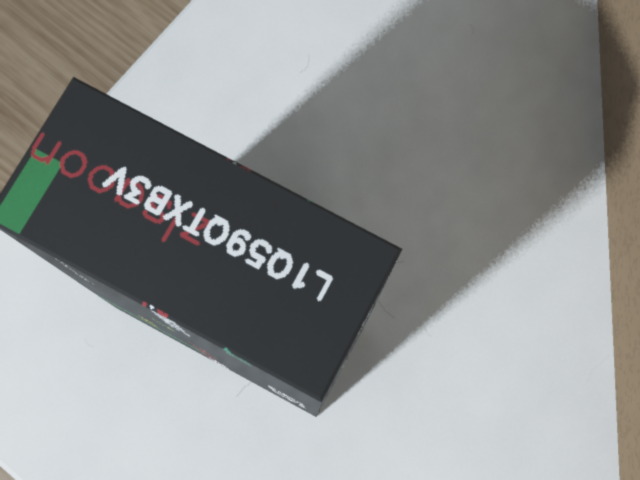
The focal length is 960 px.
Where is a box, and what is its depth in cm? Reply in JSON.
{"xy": [196, 244], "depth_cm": 21.3}
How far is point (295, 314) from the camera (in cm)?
21.0
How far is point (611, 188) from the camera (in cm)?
36.6
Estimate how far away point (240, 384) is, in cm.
35.6
